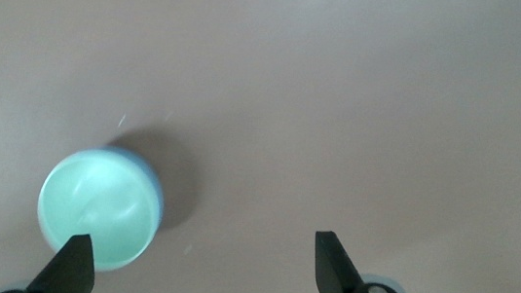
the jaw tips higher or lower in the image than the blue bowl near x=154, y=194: lower
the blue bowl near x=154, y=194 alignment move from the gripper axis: left by 71mm, then down by 71mm
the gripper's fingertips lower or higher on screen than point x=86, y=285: higher
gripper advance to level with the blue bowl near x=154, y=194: 249mm
